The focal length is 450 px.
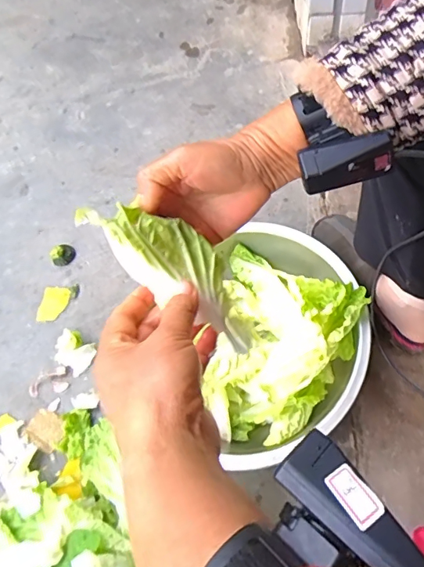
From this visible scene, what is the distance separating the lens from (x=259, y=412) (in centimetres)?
64.4

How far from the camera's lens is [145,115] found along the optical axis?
39.74 inches

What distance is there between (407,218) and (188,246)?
0.921 ft

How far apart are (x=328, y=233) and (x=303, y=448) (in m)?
0.555

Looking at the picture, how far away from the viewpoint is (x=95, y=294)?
85.1 cm

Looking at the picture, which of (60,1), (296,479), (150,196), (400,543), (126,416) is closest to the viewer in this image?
(400,543)

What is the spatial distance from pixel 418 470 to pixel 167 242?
19.49 inches

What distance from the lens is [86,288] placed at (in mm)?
860

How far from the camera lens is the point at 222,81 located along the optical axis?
104.3 centimetres

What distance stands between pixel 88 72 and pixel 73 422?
862mm

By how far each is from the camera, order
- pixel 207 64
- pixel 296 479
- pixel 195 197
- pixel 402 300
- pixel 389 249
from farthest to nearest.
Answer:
pixel 207 64 > pixel 402 300 > pixel 389 249 > pixel 195 197 > pixel 296 479

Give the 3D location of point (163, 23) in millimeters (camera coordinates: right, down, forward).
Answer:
(-140, -738, 1199)

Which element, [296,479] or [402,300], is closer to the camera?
[296,479]

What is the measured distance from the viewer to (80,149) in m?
1.012

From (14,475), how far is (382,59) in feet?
2.273

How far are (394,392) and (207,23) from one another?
1052 millimetres

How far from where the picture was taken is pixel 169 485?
222 mm

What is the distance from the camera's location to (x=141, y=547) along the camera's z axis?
0.688 feet

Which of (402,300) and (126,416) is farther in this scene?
(402,300)

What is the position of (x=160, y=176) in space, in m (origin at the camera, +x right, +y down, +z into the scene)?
(-0.037, -0.079, 0.324)

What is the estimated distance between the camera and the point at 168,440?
23.7 cm

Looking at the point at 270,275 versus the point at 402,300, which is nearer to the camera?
the point at 402,300

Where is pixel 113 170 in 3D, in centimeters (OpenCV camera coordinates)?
(-20.2, -23.8, 93.4)
